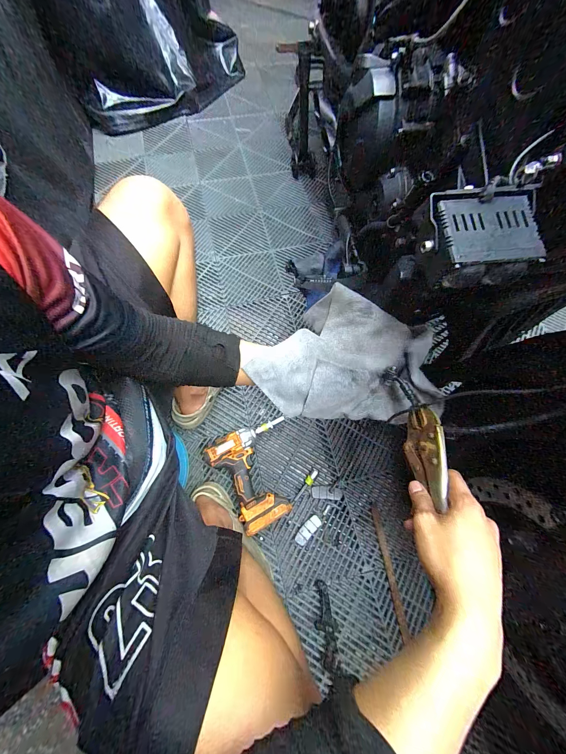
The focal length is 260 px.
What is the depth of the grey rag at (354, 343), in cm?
41.7
